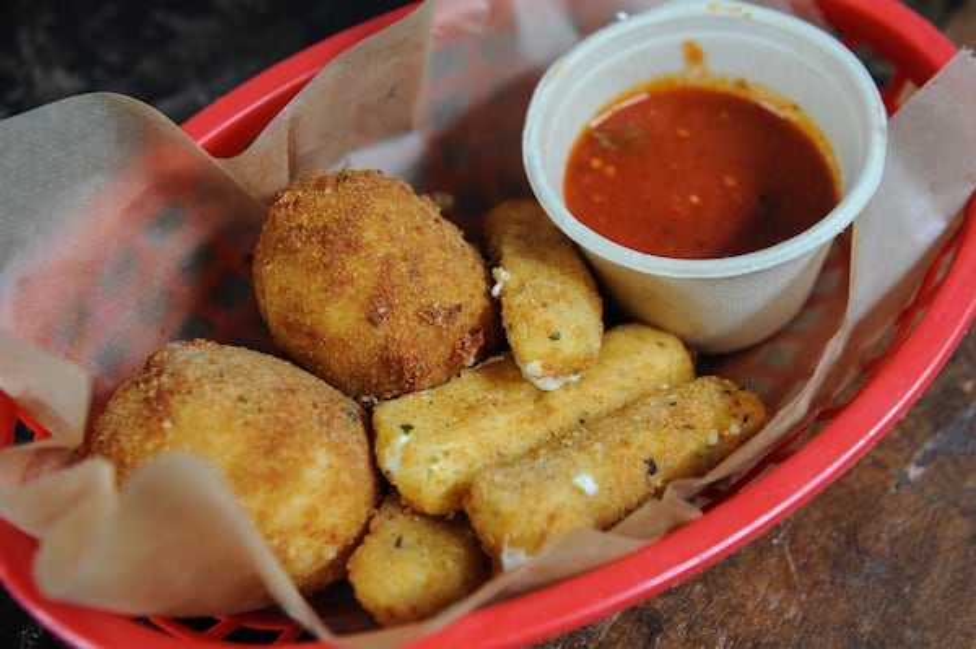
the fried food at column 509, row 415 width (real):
0.019m
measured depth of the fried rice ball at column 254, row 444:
0.300m
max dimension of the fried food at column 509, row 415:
0.066m
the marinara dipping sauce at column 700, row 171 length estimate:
0.061m
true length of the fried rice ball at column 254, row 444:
0.053m
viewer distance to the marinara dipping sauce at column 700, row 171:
0.355m
